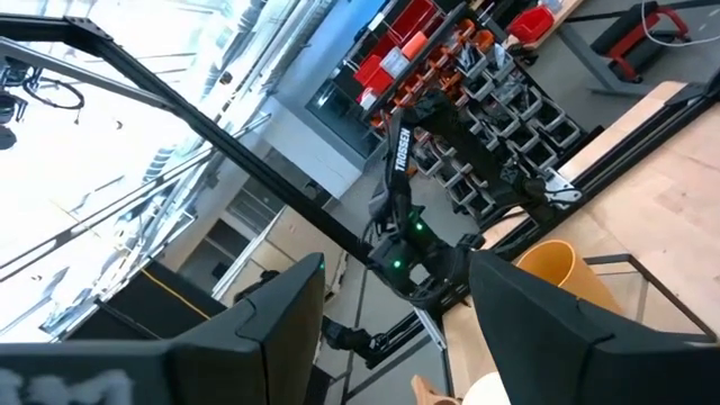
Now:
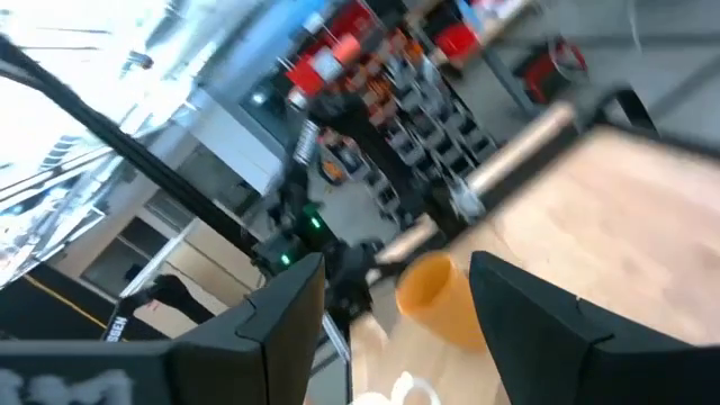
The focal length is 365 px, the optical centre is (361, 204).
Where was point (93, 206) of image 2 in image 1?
[185, 211]
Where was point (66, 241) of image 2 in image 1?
[165, 242]
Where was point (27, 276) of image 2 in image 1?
[144, 271]
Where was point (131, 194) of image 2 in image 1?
[214, 198]
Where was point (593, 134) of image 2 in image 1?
[713, 111]
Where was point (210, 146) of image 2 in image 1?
[281, 150]
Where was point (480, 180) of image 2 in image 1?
[578, 170]
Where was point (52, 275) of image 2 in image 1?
[163, 270]
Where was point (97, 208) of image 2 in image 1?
[188, 213]
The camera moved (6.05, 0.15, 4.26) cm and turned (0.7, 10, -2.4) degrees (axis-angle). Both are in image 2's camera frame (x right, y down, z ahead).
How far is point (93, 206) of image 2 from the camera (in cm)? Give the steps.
Same point in image 1: (185, 211)
Lens distortion: small
Corrected for the turn = (185, 211) rotated by (-0.7, -10, 2.4) degrees = (98, 207)
Shift in x = 98 - 93 = 5 px, too small to triangulate
Estimated depth ≈ 434.4 cm
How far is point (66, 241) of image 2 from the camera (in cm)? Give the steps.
Same point in image 1: (165, 242)
Lens distortion: small
Corrected for the turn = (165, 242) rotated by (-0.7, -10, 2.4) degrees = (71, 241)
Shift in x = 71 - 66 = 5 px, too small to triangulate
Estimated depth ≈ 426.5 cm
